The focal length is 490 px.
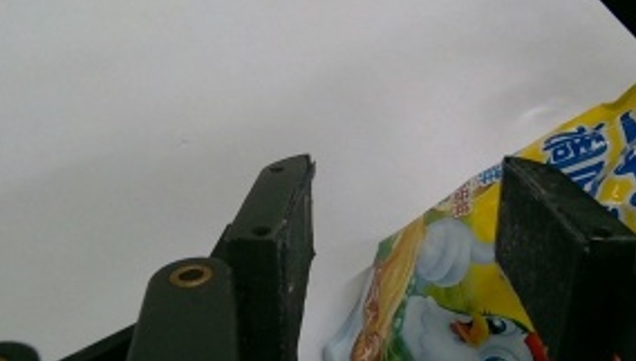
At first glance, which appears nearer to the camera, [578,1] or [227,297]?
[227,297]

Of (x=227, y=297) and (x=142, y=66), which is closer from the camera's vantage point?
(x=227, y=297)

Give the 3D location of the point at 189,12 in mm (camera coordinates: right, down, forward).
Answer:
(-71, -94, 281)

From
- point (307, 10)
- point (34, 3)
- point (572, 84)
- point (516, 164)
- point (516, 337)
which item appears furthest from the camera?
point (572, 84)

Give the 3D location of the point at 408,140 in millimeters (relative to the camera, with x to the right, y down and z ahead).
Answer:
(56, -25, 297)

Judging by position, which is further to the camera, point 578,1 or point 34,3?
point 578,1

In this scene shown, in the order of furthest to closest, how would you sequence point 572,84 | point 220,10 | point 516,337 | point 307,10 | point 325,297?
1. point 572,84
2. point 307,10
3. point 220,10
4. point 325,297
5. point 516,337

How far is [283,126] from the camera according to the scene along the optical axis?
0.264 metres

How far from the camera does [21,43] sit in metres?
0.231

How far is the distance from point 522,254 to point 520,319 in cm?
5.8

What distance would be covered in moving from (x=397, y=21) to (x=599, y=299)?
31.4 cm

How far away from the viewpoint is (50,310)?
181 millimetres

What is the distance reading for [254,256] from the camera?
0.076m

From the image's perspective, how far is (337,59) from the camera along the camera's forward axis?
308 mm

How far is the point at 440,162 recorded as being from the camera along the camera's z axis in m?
0.297

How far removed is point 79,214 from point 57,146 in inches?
1.28

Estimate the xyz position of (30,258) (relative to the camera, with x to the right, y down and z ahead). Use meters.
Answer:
(-0.106, 0.029, 0.187)

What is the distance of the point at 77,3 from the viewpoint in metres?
0.254

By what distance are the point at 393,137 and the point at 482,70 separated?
0.125 meters

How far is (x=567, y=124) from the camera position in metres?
0.169

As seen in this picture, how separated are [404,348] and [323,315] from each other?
60 millimetres

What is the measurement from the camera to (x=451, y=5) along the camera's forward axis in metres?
0.395

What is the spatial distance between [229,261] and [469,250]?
0.103m
